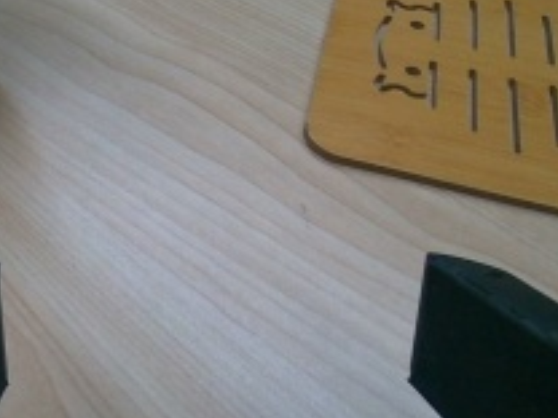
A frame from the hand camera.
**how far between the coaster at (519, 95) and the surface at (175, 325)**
Straight line: 16.3 cm.

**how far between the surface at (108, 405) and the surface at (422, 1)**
Straight line: 22.0 cm.

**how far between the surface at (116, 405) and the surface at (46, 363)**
Straight line: 2.3 cm.

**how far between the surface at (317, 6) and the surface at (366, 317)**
Straight line: 15.2 cm.

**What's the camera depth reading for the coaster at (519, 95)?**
Estimated at 24.5 cm.

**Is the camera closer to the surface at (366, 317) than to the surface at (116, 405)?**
No

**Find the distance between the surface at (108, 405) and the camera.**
It's about 14.4 cm away.

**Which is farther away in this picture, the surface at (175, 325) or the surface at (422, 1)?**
The more distant is the surface at (422, 1).

